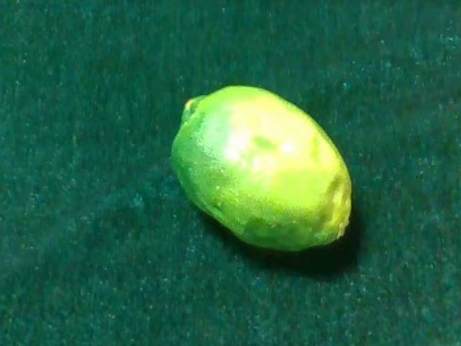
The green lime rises 59 millimeters from the table.
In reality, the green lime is 60 millimeters wide.
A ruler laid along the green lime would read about 89 millimeters.
